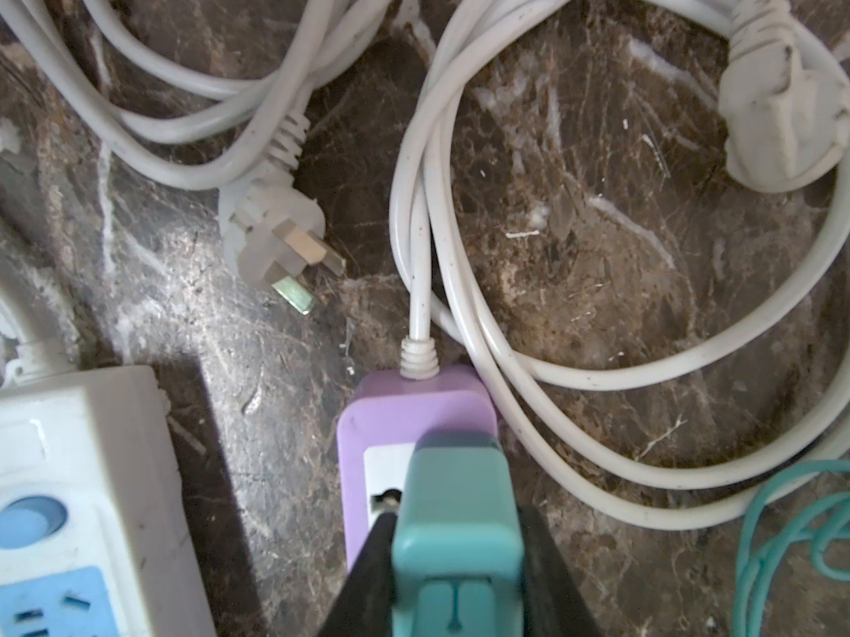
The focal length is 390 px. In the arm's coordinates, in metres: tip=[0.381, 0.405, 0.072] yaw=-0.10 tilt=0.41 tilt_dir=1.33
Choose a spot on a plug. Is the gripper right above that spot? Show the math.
Plug: pixel (789, 112)
Going straight down, the gripper lands at: (454, 530)
Offset right in the picture ≈ 0.100 m
Offset up in the picture ≈ 0.104 m
Picture right, in the arm's axes = (cos(yaw), sin(yaw)) = (cos(-0.10), sin(-0.10)) = (0.995, -0.100)
Picture up, in the arm's axes = (-sin(yaw), cos(yaw)) = (0.100, 0.995)
Move = offset right * picture right + offset up * picture up = 0.100 * (0.995, -0.100) + 0.104 * (0.100, 0.995) = (0.110, 0.093) m
Target = tip + move = (0.381, 0.405) + (0.110, 0.093) = (0.491, 0.498) m
Length of the move = sqrt(0.110^2 + 0.093^2) = 0.144 m
Lined up (within 0.02 m)? 0.144 >= 0.02, so no
